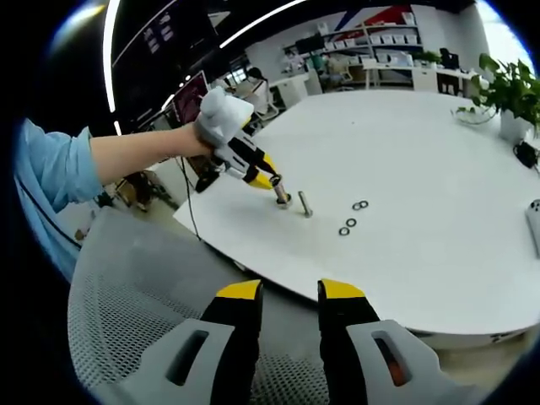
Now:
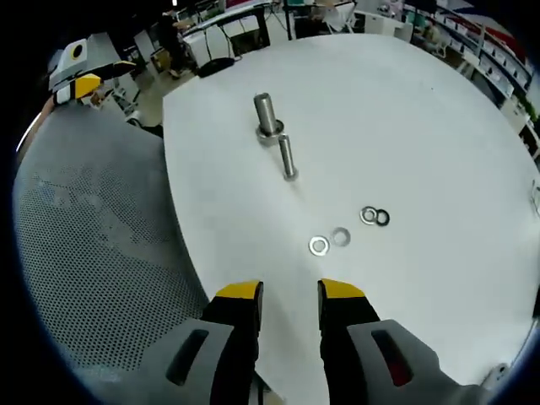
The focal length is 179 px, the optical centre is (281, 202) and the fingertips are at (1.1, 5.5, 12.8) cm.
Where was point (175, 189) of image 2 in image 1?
[237, 258]
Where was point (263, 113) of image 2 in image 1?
[278, 190]
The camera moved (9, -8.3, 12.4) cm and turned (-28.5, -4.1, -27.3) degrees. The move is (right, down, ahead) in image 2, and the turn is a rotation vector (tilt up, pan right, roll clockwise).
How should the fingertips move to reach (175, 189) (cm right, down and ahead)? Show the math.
In image 1: (237, 258)
Lens distortion: too large to triangulate
Depth by eye ≈ 22.2 cm
Right of the camera ≈ -15.3 cm
Down from the camera ≈ -1.8 cm
Offset = (right, down, depth) - fingertips = (-15.3, -1.8, 22.2) - (1.1, 5.5, 12.8) = (-16.4, -7.3, 9.4) cm
Is that point where the fingertips would close? no
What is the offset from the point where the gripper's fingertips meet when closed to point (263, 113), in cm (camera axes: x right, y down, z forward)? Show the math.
In image 1: (278, 190)
Lens distortion: small
With the camera's turn undone = (278, 190) rotated by (28.5, 4.1, 27.3) degrees = (322, 96)
Shift in x = 322 - 263 = 59 px
Pixels from centre = 322 - 281 = 41 px
Depth = (focal length * move right - pixels from centre * move ahead) / shift = (179 * 9 - 41 * 12.4) / 59 = (1611 - 508.4) / 59 = 1102.6 / 59 = 18.7 cm
Right of the camera ≈ -2.1 cm
Down from the camera ≈ -10.3 cm
Offset = (right, down, depth) - fingertips = (-2.1, -10.3, 18.7) - (1.1, 5.5, 12.8) = (-3.2, -15.8, 5.9) cm
Is that point where the fingertips would close? no
